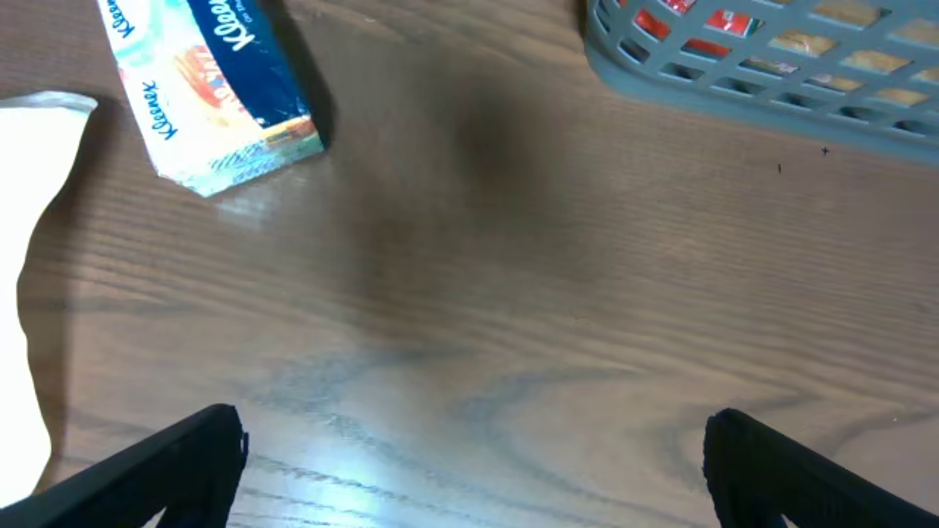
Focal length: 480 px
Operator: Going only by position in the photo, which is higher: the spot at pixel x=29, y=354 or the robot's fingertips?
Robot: the spot at pixel x=29, y=354
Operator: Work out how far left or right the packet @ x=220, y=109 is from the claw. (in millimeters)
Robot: 117 millimeters to the left
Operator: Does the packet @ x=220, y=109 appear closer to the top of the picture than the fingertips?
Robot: yes
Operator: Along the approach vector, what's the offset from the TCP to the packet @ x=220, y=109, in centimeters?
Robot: 15.9 centimeters
